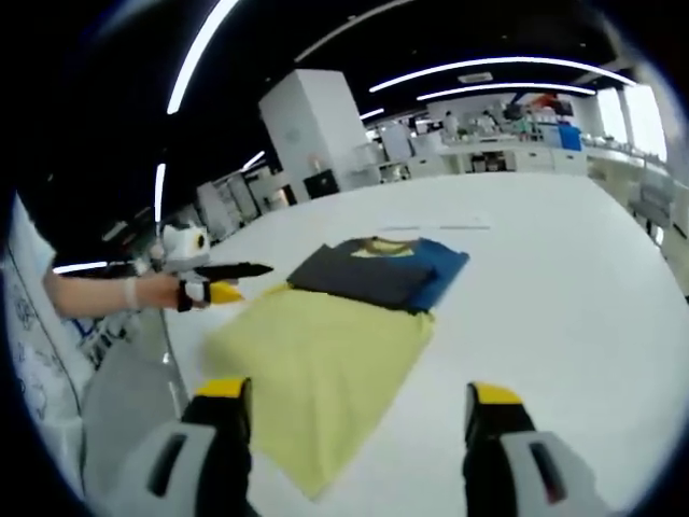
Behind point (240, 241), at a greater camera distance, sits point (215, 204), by 378 centimeters.
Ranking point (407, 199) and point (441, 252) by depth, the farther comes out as point (407, 199).
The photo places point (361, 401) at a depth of 20 centimeters.
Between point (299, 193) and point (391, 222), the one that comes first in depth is point (391, 222).
